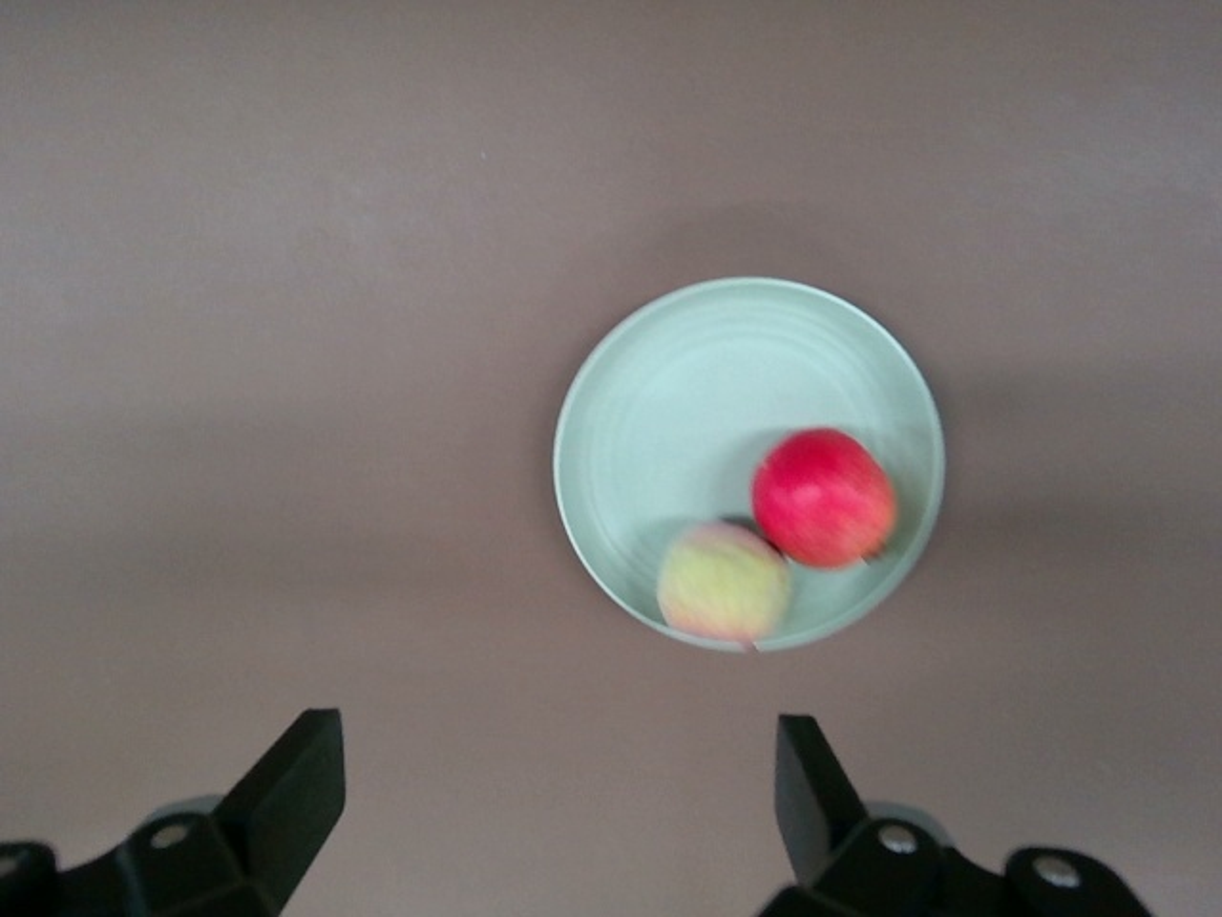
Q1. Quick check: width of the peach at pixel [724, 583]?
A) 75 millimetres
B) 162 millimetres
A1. A) 75 millimetres

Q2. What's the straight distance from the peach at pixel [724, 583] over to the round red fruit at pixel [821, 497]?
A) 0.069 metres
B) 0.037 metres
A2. A) 0.069 metres

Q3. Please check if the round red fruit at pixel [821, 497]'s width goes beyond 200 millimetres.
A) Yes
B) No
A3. B) No

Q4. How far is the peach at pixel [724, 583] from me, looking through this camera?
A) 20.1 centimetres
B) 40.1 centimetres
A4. B) 40.1 centimetres

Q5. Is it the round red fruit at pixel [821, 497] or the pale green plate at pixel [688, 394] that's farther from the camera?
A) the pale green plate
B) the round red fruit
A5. A) the pale green plate

